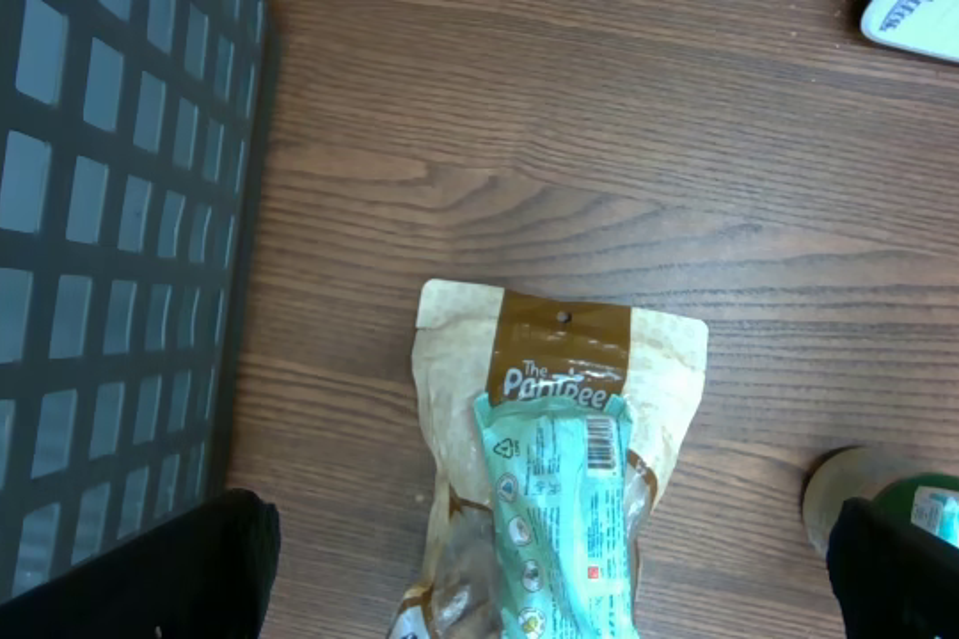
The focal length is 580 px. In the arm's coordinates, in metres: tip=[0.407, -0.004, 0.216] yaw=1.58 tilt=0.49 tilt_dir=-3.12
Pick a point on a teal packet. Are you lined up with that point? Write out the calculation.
Teal packet: pixel (554, 442)
Spot straight below the gripper: (546, 405)
Offset right in the picture ≈ 0.005 m
Offset up in the picture ≈ -0.016 m
Picture right, in the arm's axes = (cos(yaw), sin(yaw)) = (cos(1.58), sin(1.58)) = (-0.009, 1.000)
Picture up, in the arm's axes = (-sin(yaw), cos(yaw)) = (-1.000, -0.009)
Move = offset right × picture right + offset up × picture up = 0.005 × (-0.009, 1.000) + (-0.016) × (-1.000, -0.009) = (0.016, 0.005) m
Target = tip + move = (0.407, -0.004) + (0.016, 0.005) = (0.423, 0.001) m
Distance to move = √(0.016² + 0.005²) = 0.017 m
Lined up (within 0.02 m)? 0.017 < 0.02, so yes
